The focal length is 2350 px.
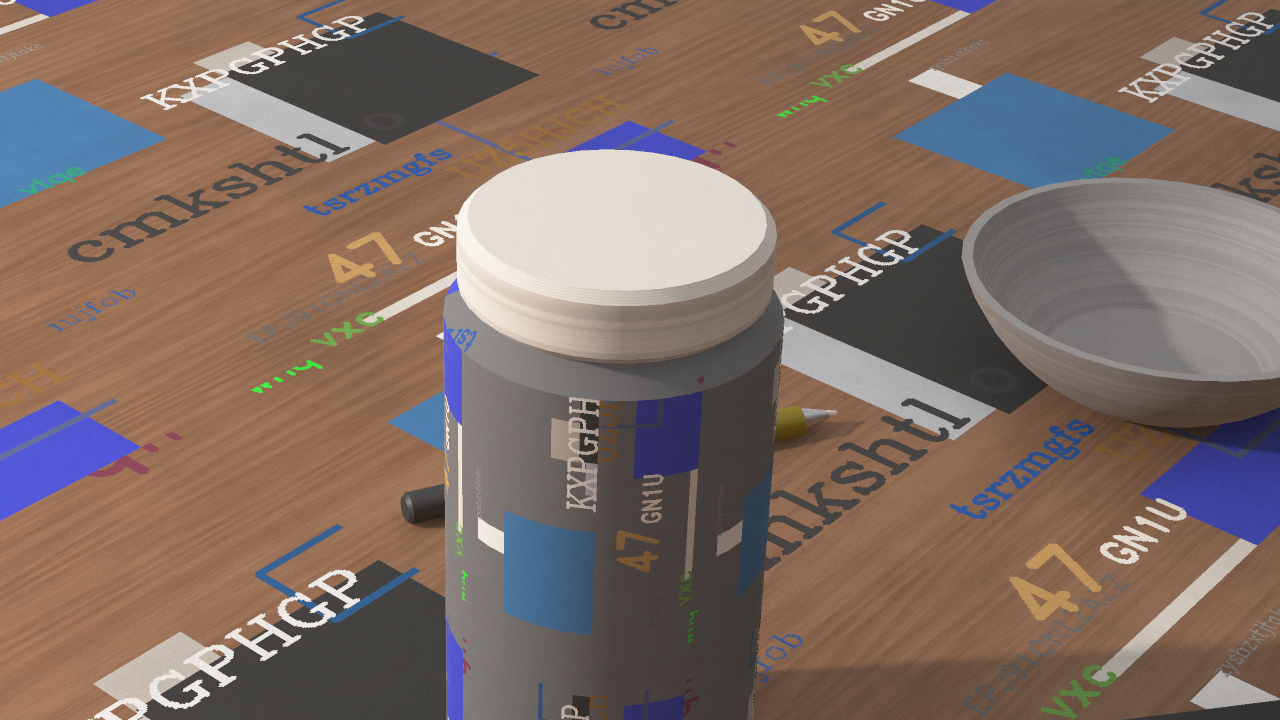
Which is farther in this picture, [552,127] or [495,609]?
[552,127]

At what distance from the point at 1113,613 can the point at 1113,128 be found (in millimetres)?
273

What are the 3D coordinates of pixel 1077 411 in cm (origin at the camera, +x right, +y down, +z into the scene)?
(11.9, 1.4, 63.8)

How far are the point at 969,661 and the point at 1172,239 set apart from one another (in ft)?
0.630

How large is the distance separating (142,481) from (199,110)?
217 mm

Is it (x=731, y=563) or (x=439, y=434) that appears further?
(x=439, y=434)

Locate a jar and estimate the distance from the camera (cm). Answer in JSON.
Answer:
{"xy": [608, 441], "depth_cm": 42.1}

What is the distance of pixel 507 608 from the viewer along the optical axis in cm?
44.8

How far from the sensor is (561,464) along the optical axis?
425mm

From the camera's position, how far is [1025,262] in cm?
67.2

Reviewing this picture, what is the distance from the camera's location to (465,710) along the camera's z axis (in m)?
0.473

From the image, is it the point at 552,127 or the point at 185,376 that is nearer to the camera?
the point at 185,376

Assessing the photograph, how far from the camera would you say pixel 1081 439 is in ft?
2.054

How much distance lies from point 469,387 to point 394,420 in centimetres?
19.4

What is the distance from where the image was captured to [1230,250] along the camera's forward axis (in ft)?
2.225

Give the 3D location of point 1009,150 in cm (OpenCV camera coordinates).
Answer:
(12.2, -6.9, 77.4)

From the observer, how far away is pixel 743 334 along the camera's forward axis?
43.0cm

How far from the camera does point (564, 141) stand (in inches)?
30.23
